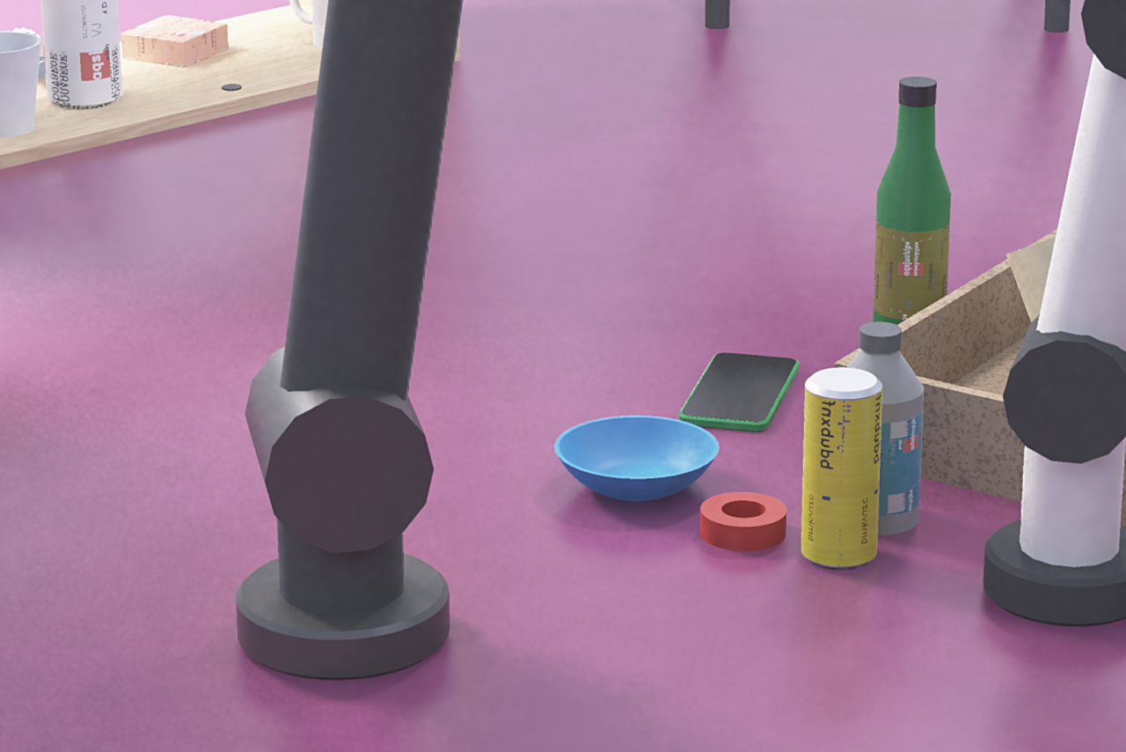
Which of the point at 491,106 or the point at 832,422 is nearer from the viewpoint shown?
the point at 832,422

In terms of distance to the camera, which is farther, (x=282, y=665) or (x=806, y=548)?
(x=806, y=548)

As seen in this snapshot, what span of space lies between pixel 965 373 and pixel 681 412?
9.77 inches

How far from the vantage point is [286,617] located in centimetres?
206.6

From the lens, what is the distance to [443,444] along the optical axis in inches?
95.74

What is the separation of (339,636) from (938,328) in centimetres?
66.0

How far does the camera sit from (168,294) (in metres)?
2.752

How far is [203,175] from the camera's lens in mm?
3070

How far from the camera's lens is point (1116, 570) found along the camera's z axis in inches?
83.75

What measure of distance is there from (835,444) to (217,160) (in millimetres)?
1107

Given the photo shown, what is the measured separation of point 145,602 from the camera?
7.119ft

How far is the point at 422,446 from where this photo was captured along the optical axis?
202.0 centimetres

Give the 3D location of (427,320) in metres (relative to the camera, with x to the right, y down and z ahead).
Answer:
(-0.115, -0.047, 2.687)

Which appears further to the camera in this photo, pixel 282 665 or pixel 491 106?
pixel 491 106

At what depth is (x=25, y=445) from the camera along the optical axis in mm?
2435

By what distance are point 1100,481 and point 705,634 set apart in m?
0.282

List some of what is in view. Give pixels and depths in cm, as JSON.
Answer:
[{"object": "bottle", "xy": [911, 212], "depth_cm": 253.4}]

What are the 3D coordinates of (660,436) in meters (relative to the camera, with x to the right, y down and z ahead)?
(0.073, 0.045, 2.390)
